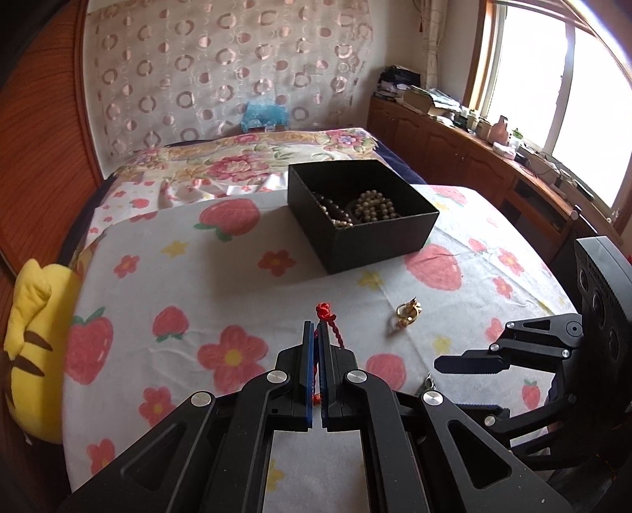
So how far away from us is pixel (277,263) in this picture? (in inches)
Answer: 9.3 inches.
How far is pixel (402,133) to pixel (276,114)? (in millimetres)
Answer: 1012 millimetres.
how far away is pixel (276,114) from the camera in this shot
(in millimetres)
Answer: 1641 millimetres.
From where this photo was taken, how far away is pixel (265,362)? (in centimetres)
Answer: 16.9 centimetres.
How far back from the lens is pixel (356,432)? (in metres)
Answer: 0.138 metres.
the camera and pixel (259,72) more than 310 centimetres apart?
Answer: No.
